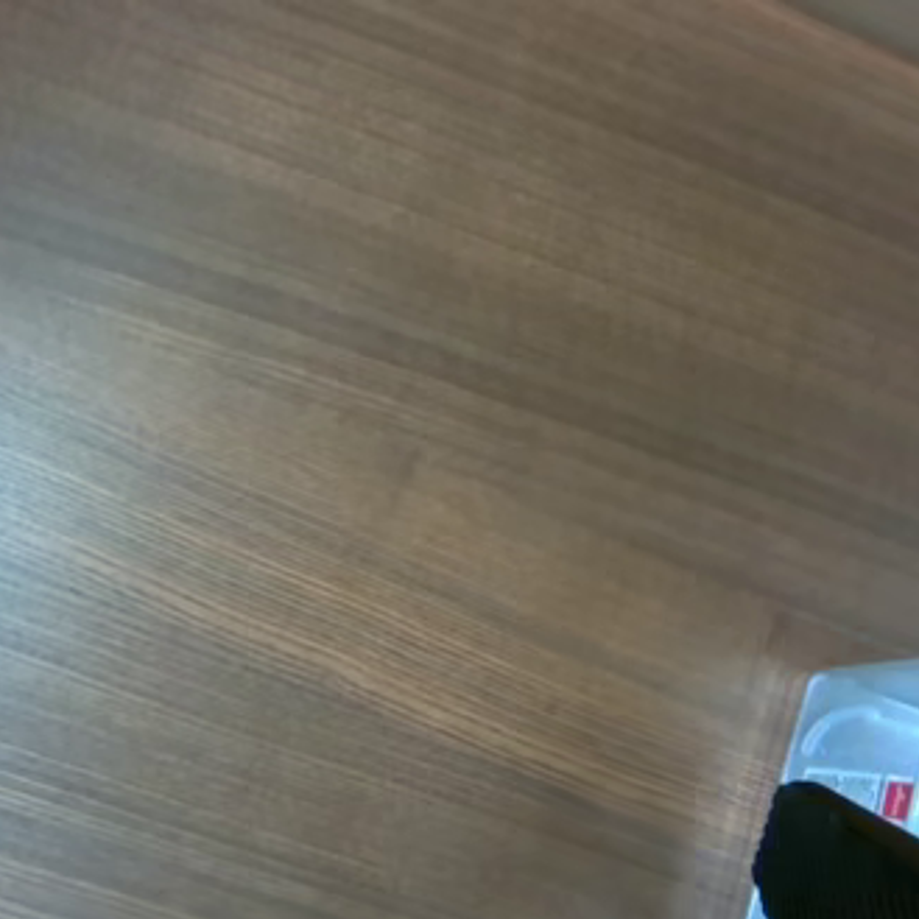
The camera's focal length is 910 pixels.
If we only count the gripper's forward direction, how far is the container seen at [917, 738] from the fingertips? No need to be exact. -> That'd be 6 in.
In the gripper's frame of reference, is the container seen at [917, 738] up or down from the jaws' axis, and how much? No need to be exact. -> Move 5 in down.
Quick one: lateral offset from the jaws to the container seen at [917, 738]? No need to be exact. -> Should be 7 in to the right.
